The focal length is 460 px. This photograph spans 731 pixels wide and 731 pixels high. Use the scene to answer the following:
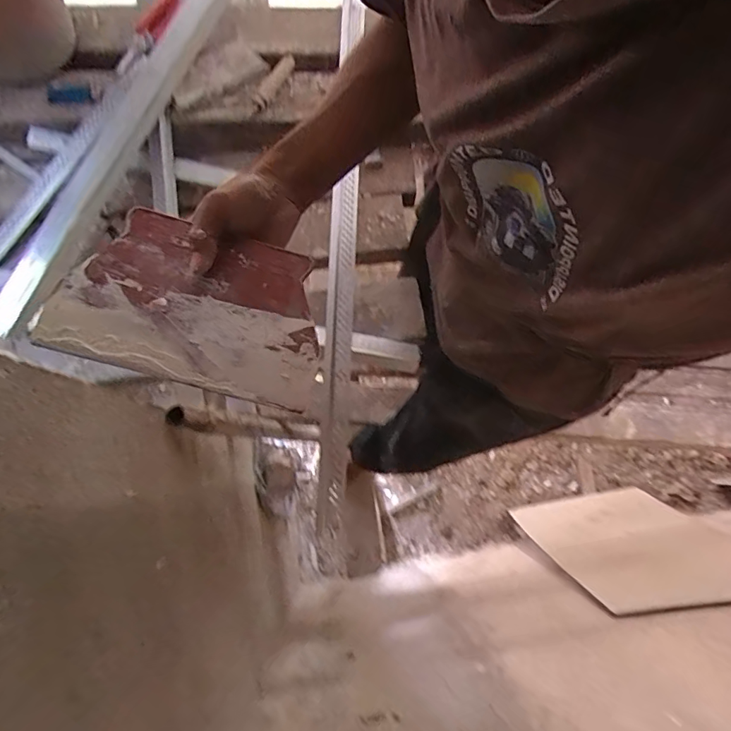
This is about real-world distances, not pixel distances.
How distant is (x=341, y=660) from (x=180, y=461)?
812mm

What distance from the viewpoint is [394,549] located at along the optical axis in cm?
241.3

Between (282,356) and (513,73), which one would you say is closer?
(513,73)

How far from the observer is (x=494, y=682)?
97.7 cm

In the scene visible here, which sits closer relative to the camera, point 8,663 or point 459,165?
point 459,165

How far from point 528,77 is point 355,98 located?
0.273 meters

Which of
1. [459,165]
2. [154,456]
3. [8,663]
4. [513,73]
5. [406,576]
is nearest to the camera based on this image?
[513,73]

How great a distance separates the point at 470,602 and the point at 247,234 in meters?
1.515

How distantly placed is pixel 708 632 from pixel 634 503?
133.5 centimetres

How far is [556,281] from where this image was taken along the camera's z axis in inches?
12.54

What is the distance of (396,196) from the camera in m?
0.753

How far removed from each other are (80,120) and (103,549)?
0.601 m

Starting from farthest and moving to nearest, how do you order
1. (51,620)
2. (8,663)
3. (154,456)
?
(154,456)
(51,620)
(8,663)

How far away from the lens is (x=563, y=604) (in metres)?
1.395

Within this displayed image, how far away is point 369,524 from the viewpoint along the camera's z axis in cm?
249.2

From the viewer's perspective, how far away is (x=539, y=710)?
0.855 metres

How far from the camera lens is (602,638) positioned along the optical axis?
1.117 meters

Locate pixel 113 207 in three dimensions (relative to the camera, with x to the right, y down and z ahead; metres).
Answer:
(-0.381, -0.239, 0.700)

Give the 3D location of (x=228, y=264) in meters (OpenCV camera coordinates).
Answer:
(-0.120, -0.088, 0.404)

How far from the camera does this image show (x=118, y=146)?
66.4cm

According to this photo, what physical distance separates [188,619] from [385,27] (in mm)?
828

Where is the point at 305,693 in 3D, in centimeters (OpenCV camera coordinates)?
(-13.9, 76.3, 107.6)

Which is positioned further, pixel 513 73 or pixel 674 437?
pixel 674 437
